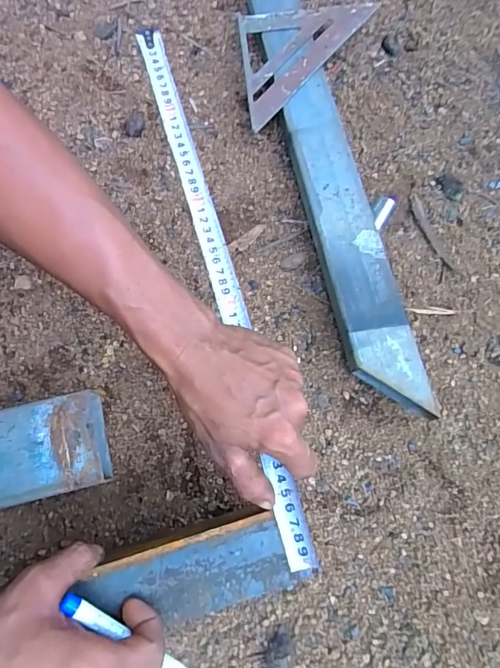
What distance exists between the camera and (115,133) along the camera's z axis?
518 mm

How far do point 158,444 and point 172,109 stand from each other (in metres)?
0.323

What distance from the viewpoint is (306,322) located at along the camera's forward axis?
48.3 cm

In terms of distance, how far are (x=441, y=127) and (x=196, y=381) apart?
18.99 inches

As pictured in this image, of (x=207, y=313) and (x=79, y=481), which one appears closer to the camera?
(x=207, y=313)

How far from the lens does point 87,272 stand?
0.275 meters

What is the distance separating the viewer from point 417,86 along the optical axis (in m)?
0.579

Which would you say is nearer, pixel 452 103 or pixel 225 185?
pixel 225 185

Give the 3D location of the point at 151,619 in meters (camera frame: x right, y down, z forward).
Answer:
(-0.064, 0.181, 0.296)

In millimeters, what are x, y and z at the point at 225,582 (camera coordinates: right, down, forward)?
(-17, 170, 320)

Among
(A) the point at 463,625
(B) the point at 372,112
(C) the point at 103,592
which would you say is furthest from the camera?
(B) the point at 372,112

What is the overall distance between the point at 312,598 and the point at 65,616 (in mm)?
219

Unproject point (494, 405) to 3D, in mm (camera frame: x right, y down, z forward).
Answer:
(247, 71, 476)

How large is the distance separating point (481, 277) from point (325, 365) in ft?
0.686

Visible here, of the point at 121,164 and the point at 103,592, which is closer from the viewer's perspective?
the point at 103,592

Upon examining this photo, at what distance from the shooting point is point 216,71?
55.7 cm

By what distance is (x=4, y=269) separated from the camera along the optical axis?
1.532 feet

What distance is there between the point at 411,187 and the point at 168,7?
40.7cm

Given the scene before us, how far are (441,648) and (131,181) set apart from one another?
1.783 feet

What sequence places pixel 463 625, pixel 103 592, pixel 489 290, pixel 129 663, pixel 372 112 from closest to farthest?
1. pixel 129 663
2. pixel 103 592
3. pixel 463 625
4. pixel 489 290
5. pixel 372 112

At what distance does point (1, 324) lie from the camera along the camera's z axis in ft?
1.477

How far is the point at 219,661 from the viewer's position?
1.292 feet

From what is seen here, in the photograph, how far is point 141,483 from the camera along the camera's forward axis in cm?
43.0
